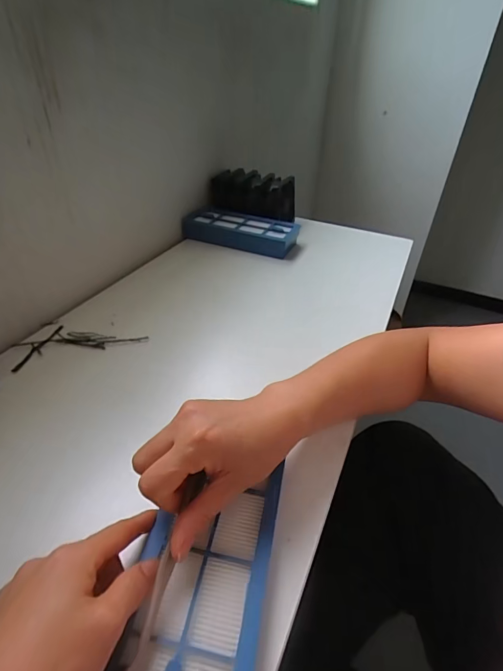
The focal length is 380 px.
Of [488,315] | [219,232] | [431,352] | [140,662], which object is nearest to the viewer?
[140,662]

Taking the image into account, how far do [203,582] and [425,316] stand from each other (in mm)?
2038

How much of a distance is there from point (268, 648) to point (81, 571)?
0.424 feet

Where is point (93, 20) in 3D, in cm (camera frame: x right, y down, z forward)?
(-18.7, -37.3, 44.8)

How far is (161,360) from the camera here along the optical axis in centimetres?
46.7

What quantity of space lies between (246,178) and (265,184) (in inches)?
2.03

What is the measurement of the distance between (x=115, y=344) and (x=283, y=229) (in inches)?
15.09

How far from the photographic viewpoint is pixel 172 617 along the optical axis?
0.23 metres

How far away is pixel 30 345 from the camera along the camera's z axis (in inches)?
17.68

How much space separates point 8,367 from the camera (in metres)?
0.42

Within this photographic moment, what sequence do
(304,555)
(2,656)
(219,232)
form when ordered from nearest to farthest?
(2,656) → (304,555) → (219,232)

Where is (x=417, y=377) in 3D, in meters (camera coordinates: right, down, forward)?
(0.165, 0.042, 0.375)

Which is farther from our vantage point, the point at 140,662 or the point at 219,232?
the point at 219,232

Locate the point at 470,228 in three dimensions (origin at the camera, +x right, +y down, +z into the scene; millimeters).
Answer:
(1096, -534, 1888)

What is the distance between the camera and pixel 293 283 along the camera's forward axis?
2.267 ft

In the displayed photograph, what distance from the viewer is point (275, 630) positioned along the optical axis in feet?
0.82

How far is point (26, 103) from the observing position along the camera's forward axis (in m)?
0.39

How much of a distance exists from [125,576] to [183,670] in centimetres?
5.9

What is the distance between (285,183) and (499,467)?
0.60 meters

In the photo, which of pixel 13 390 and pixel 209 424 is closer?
pixel 209 424

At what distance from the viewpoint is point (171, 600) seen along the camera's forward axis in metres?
0.24

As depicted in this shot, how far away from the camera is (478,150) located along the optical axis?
150.7 centimetres

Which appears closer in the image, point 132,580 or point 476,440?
point 132,580
